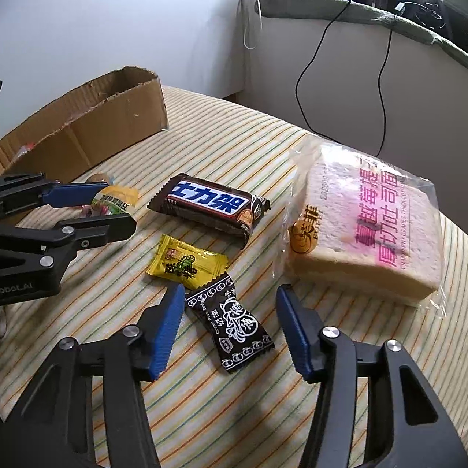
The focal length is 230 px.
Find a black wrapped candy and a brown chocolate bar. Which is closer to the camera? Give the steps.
Black wrapped candy: at (230, 327), depth ~ 10.7 cm
Brown chocolate bar: at (210, 207), depth ~ 13.8 cm
Compare the depths: 10.7 < 13.8
Answer: black wrapped candy
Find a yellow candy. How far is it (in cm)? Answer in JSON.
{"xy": [186, 265], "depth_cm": 12.9}
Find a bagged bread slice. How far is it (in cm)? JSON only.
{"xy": [369, 220], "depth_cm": 10.7}
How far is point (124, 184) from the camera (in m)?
0.185
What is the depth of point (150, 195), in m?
0.174
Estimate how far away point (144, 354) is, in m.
0.066
